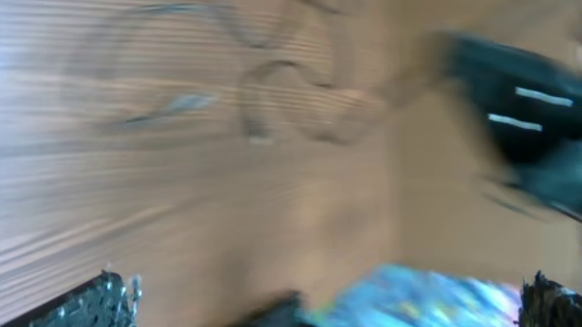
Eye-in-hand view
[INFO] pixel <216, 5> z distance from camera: 0.61m
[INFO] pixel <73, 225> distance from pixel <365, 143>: 0.63m
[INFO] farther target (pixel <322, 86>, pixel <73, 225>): pixel <322, 86>
